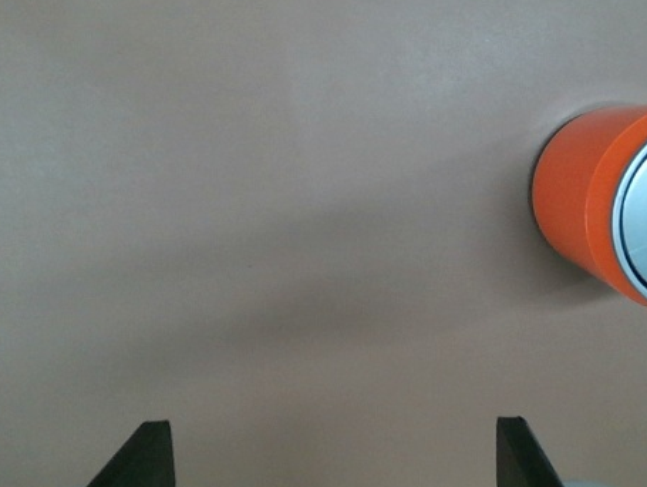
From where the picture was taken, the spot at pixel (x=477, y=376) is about 656 mm away.
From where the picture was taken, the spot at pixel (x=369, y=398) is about 676 mm away.
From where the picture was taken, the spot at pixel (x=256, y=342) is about 677 mm away.
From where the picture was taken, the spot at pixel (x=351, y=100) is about 606 mm away.
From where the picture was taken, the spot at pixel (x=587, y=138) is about 482 mm away.
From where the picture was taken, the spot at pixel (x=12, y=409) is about 729 mm away.
